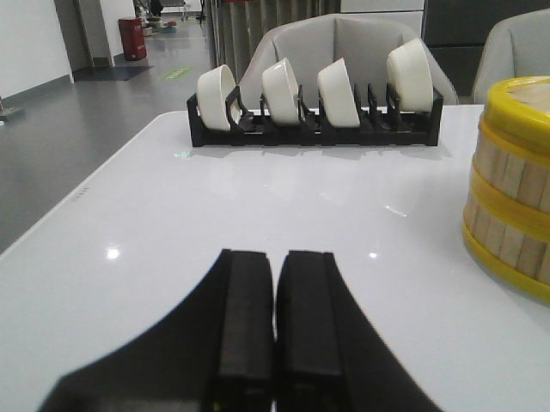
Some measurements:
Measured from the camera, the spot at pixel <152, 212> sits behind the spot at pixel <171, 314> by 432 millimeters.
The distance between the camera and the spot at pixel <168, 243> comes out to 455 millimeters.
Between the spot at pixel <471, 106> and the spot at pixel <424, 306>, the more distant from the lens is the spot at pixel <471, 106>.
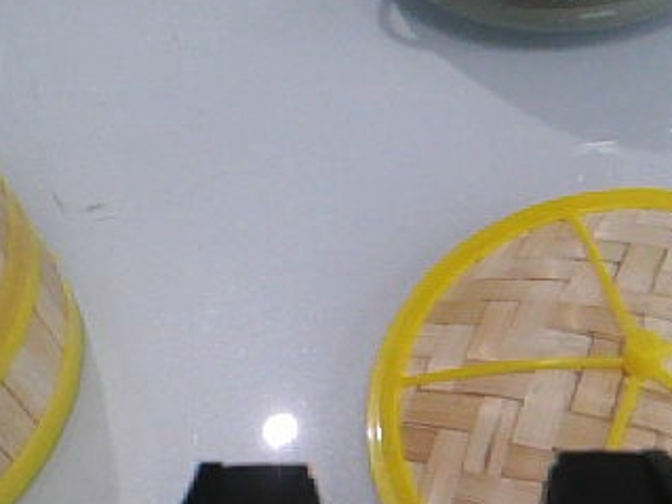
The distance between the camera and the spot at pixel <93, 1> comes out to 661 millimeters.
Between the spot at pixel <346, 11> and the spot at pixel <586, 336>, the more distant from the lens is the spot at pixel <346, 11>.
